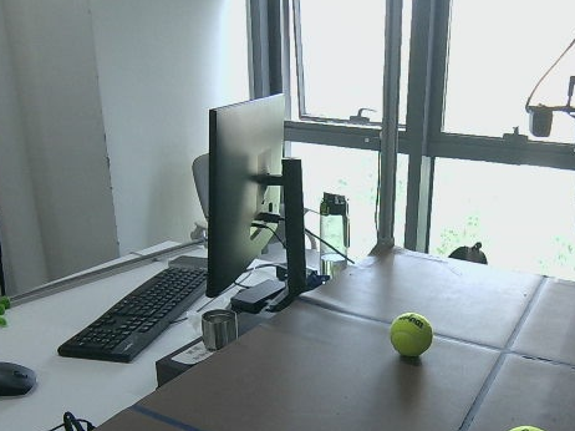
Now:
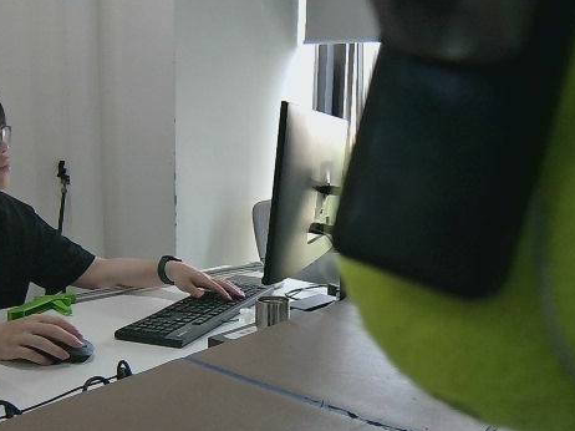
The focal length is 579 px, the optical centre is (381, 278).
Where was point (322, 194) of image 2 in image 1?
[263, 186]
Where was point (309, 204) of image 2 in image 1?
[249, 197]
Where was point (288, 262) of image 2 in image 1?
[231, 263]
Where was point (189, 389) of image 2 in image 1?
out of view
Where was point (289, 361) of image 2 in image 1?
[240, 402]
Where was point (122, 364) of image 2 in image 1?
[68, 415]
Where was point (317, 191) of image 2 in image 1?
[257, 182]
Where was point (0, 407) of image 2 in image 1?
out of view
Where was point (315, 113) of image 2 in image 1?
[249, 108]
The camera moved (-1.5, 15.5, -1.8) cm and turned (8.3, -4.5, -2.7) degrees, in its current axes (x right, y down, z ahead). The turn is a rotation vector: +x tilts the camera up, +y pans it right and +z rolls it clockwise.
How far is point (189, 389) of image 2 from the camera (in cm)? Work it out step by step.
Same point in image 1: out of view, so can't triangulate
Depth ≈ 65.9 cm
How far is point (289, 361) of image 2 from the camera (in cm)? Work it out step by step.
Same point in image 1: (240, 402)
Lens distortion: small
Corrected for the turn = (240, 402) rotated by (-8.3, 4.5, 2.7) degrees = (275, 484)
Parallax in y = 484 − 361 = 123 px
Pixels from centre = 484 − 278 = 206 px
Depth = (focal length × move down − pixels from centre × move ahead) / parallax = (579 × 15.5 − 206 × (-1.8)) / 123 = (8974.5 − (-370.8)) / 123 = 9345.3 / 123 = 76.0 cm
